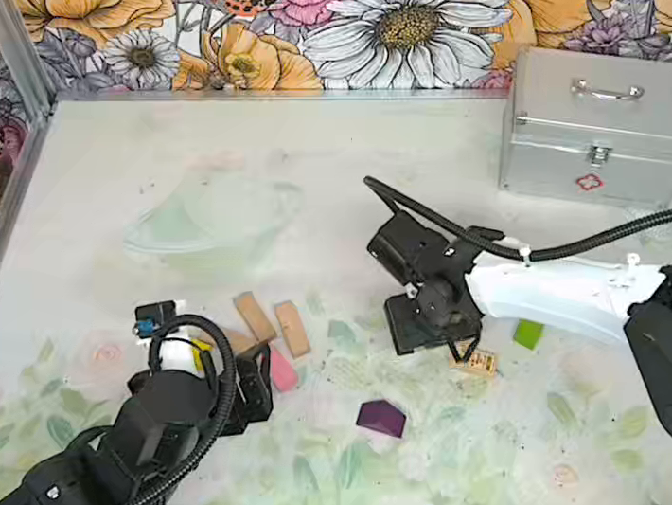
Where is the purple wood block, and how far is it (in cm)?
(383, 416), 88.3 cm
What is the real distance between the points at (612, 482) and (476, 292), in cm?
36.5
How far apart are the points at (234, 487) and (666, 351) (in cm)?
53.9
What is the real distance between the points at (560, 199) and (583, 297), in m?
0.581
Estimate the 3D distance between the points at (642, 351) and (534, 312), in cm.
12.9
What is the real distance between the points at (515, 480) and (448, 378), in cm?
14.0
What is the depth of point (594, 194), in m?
1.112
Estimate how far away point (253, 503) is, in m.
0.822
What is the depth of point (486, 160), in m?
1.114
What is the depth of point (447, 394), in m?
0.907
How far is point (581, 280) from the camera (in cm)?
58.1
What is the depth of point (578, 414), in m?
0.895
